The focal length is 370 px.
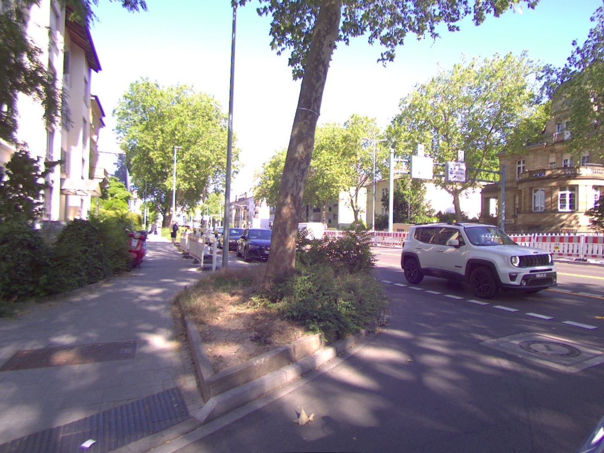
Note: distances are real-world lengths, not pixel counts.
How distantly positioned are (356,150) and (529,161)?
21809 mm

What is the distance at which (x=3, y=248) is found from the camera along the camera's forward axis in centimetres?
564

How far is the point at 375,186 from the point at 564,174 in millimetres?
38830

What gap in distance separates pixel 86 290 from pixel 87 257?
68 centimetres

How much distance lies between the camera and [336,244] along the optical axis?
367 inches

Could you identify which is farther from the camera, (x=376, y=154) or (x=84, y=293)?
(x=376, y=154)

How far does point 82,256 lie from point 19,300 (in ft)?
5.38

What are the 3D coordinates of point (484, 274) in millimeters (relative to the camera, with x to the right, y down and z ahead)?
(4196, 1060, 8414)

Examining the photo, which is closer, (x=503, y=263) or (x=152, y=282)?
(x=503, y=263)

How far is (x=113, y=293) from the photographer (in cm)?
771

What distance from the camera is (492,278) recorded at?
8071 millimetres

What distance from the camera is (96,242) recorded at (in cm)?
841

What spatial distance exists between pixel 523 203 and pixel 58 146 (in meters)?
41.3

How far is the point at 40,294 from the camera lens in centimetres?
676

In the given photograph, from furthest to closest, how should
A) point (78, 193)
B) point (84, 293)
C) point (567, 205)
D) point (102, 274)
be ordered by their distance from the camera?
point (567, 205), point (78, 193), point (102, 274), point (84, 293)

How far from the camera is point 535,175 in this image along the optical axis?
35833 mm

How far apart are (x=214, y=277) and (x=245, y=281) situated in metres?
1.16

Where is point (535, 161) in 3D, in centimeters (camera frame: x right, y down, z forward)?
(2625, -697, 4062)

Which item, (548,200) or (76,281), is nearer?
(76,281)

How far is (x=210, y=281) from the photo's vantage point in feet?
25.2

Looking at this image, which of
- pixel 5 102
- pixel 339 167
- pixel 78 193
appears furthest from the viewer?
pixel 339 167

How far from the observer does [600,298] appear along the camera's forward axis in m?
7.77

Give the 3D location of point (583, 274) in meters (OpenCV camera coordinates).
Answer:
(8.82, 1.44, 11.29)
